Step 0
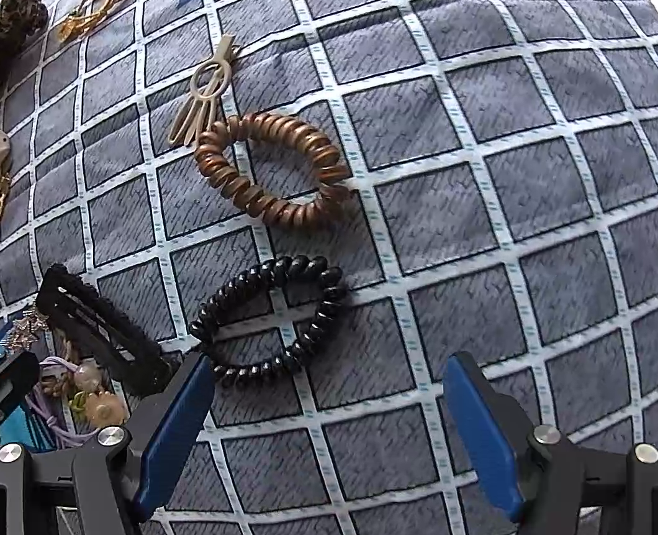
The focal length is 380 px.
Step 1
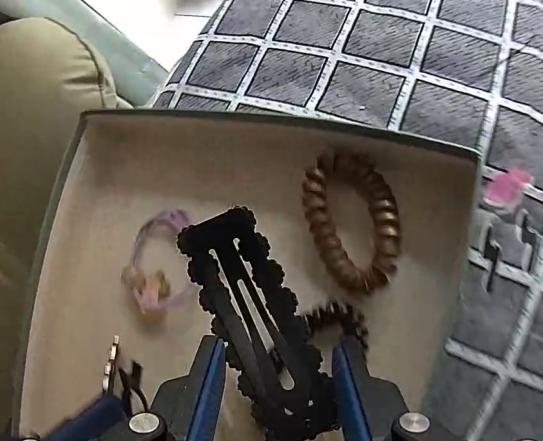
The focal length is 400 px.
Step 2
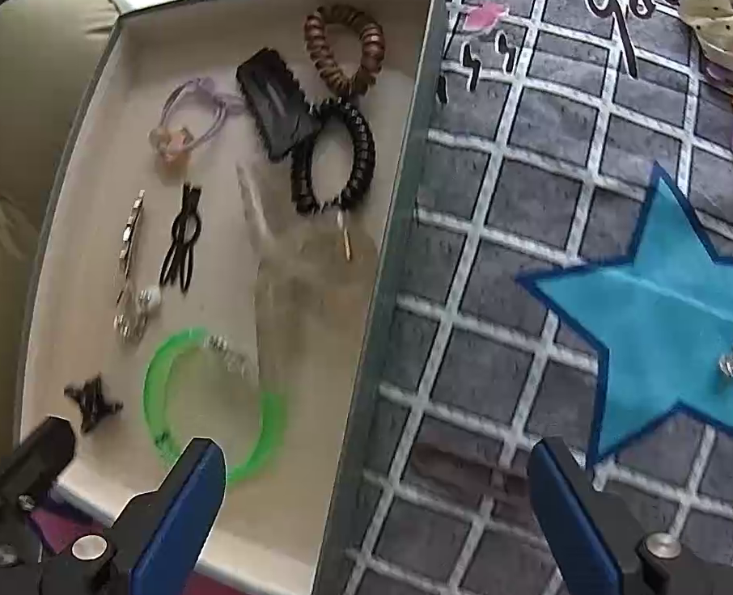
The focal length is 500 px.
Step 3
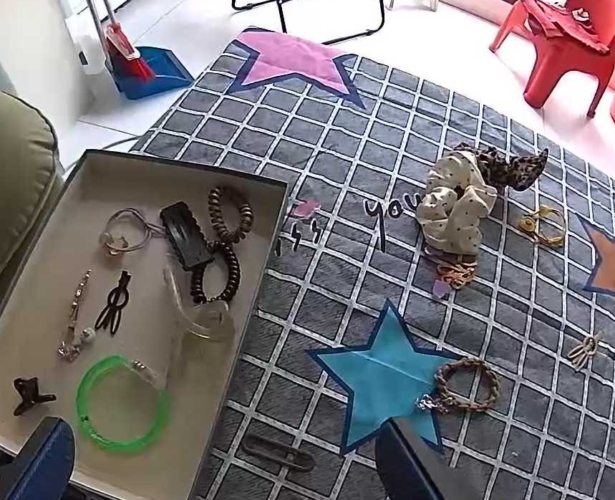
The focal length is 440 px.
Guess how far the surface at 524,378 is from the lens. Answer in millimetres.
The surface at 524,378 lies at roughly 360 mm from the camera.

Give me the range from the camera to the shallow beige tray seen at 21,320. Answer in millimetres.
The shallow beige tray seen at 21,320 appears at a camera distance of 329 mm.

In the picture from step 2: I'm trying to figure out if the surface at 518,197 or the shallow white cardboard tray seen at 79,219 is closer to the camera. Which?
In the depth comparison of the surface at 518,197 and the shallow white cardboard tray seen at 79,219, the closer one is the surface at 518,197.

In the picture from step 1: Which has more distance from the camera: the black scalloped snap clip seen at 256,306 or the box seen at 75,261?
Measured from the camera, the farther of the box seen at 75,261 and the black scalloped snap clip seen at 256,306 is the box.

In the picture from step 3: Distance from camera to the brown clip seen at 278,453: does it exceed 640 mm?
no

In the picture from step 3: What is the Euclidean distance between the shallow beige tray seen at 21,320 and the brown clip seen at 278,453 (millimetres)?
Straight-line distance, the shallow beige tray seen at 21,320 to the brown clip seen at 278,453: 255 mm.

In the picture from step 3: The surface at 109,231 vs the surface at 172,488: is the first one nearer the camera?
no

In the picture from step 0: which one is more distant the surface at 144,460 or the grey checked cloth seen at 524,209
Looking at the surface at 144,460 and the grey checked cloth seen at 524,209, the one further back is the grey checked cloth seen at 524,209.

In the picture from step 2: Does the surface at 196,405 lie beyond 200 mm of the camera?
yes

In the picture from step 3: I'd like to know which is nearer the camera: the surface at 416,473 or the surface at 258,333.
Of the surface at 416,473 and the surface at 258,333, the shallower in depth is the surface at 416,473.

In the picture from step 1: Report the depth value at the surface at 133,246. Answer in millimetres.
Measured from the camera, the surface at 133,246 is 211 mm away.

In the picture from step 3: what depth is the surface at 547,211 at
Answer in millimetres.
Seen from the camera, the surface at 547,211 lies at a depth of 452 mm.

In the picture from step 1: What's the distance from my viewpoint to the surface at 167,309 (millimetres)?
Measured from the camera, the surface at 167,309 is 195 mm away.

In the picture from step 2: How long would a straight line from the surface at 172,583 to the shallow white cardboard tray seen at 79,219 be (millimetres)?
As the crow flies, the surface at 172,583 to the shallow white cardboard tray seen at 79,219 is 260 mm.

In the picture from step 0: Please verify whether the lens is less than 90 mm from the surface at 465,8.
no

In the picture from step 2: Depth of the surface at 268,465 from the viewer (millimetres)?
From the lens, the surface at 268,465 is about 223 mm away.

